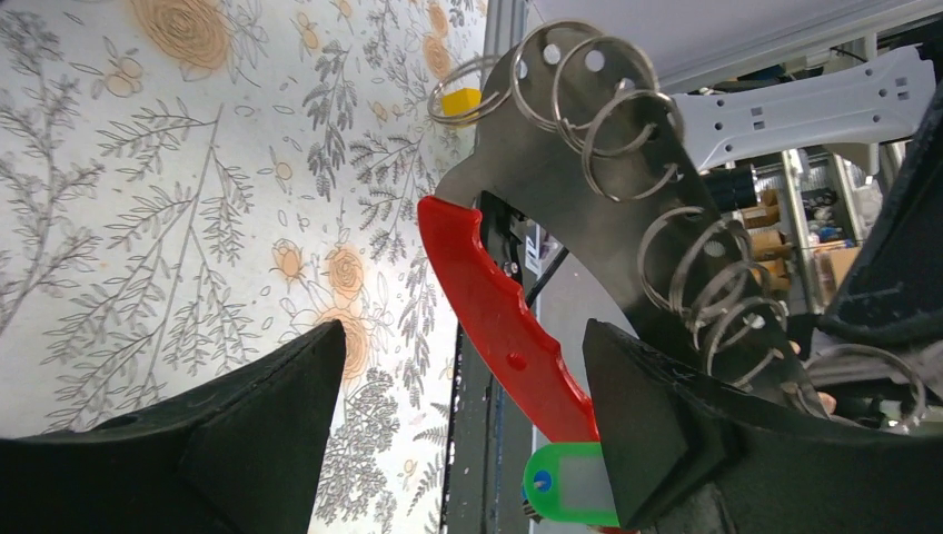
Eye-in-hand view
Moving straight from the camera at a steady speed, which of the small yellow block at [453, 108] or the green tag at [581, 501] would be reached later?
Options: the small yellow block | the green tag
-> the small yellow block
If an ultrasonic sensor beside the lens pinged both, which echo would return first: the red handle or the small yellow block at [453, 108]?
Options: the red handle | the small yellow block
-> the red handle
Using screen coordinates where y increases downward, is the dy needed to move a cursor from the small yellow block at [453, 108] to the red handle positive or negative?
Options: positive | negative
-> positive
